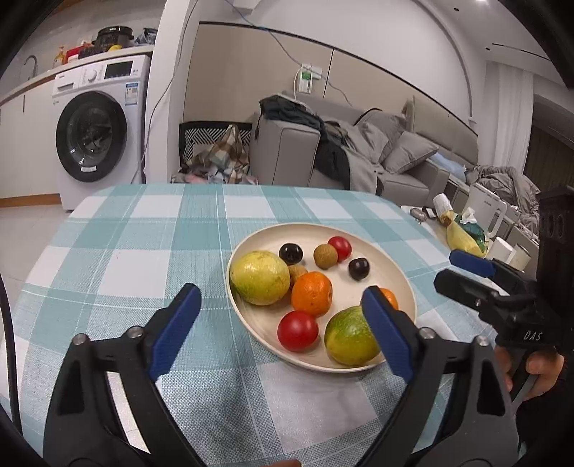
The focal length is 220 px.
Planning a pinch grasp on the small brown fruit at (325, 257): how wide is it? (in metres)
0.03
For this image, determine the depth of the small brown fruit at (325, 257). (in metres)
0.24
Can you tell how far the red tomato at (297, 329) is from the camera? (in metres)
0.15
